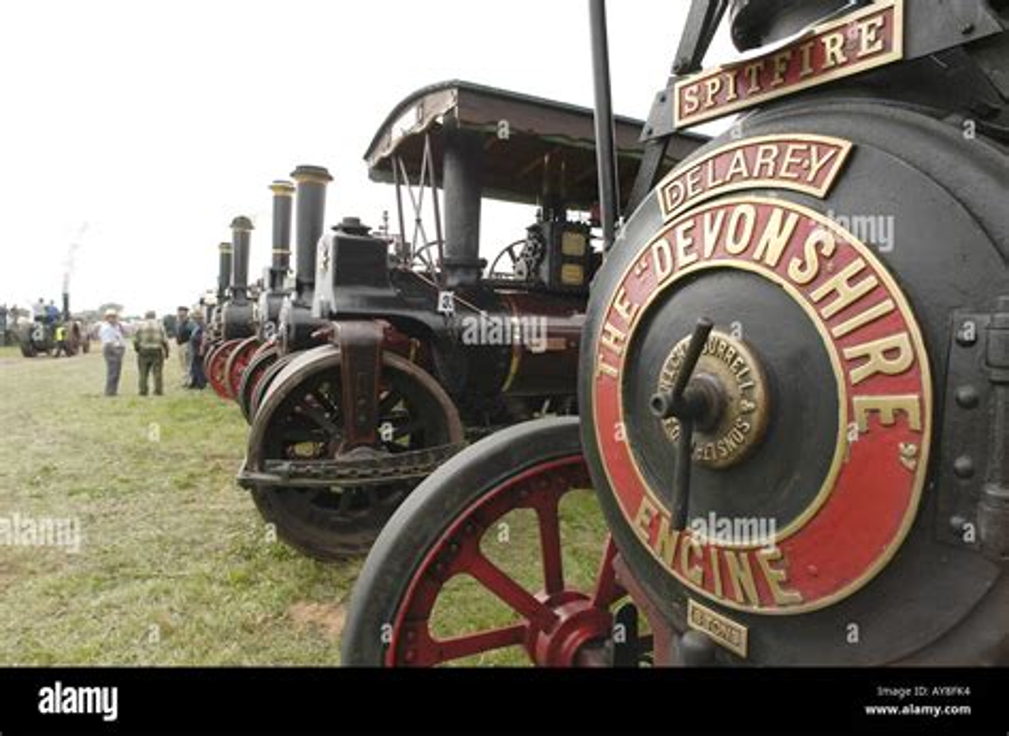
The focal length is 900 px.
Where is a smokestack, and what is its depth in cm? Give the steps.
Pixel: (462, 207)
Endpoints: (462, 130), (462, 283)
Size in pixels = 283 - 130 = 153 px
Real size ~ 83.5 cm
Depth = focal length * real size / size in pixels = 900 * 83.5 / 153 = 491.2 cm
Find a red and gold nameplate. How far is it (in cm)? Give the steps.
Pixel: (861, 381)
Endpoints: (754, 198), (814, 607)
Size in pixels = sqrt((814 - 754)**2 + (607 - 198)**2) = 413 px
Real size ~ 74.8 cm
Depth = focal length * real size / size in pixels = 900 * 74.8 / 413 = 163.0 cm
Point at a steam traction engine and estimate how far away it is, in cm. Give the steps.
Pixel: (426, 313)
Endpoints: (286, 539), (563, 105)
Size in pixels = sqrt((563 - 286)**2 + (539 - 105)**2) = 515 px
Real size ~ 273.4 cm
Depth = focal length * real size / size in pixels = 900 * 273.4 / 515 = 477.8 cm
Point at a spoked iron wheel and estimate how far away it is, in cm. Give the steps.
Pixel: (465, 558)
Endpoints: (348, 664), (588, 479)
Size in pixels = sqrt((588 - 348)**2 + (664 - 479)**2) = 303 px
Real size ~ 75.9 cm
Depth = focal length * real size / size in pixels = 900 * 75.9 / 303 = 225.4 cm
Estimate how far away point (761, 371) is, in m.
1.686
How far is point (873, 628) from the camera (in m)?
1.599
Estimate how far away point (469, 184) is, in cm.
488.7
